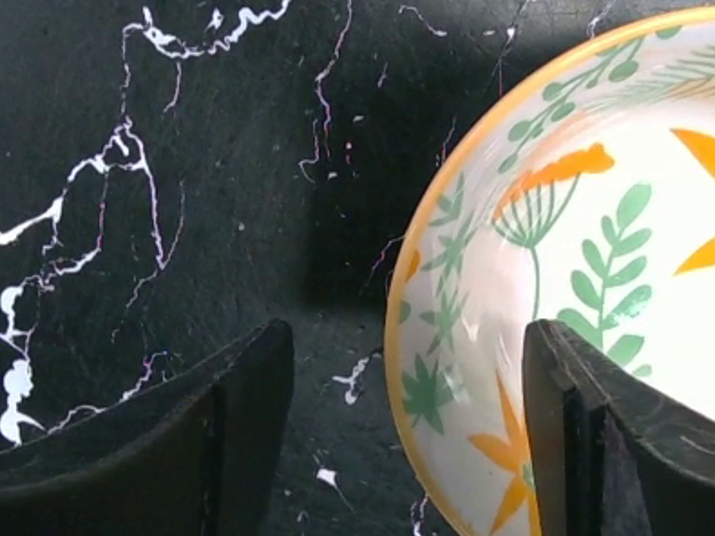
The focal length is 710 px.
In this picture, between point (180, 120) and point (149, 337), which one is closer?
point (180, 120)

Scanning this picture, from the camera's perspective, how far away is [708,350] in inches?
6.56

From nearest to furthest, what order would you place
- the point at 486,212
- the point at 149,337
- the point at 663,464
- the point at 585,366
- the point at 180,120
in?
the point at 663,464 < the point at 585,366 < the point at 486,212 < the point at 180,120 < the point at 149,337

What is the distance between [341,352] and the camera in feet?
0.685

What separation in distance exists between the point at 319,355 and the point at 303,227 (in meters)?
0.039

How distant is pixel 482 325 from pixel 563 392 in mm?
55

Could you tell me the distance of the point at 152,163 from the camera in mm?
199

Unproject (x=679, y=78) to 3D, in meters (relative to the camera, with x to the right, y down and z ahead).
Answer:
(0.059, -0.035, 0.124)

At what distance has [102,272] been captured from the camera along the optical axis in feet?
0.694

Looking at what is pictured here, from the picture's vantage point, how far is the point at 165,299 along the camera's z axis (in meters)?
0.211

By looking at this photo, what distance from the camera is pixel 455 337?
148 millimetres

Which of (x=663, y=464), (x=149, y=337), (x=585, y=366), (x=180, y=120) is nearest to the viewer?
(x=663, y=464)

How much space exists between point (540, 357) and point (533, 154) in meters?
0.042

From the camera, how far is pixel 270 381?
0.416 feet

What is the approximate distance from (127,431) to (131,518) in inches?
0.80

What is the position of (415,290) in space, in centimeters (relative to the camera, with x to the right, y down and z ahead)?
(1.1, 0.4, 12.9)

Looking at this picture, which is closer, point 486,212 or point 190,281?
point 486,212

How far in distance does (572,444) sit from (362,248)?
4.31 inches

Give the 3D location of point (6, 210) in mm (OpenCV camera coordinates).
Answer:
(-97, -16, 210)

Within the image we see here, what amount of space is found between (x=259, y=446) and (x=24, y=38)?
134mm

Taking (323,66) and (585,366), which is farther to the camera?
(323,66)

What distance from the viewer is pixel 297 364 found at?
0.695 ft

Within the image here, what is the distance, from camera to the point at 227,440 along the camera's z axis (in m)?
0.100
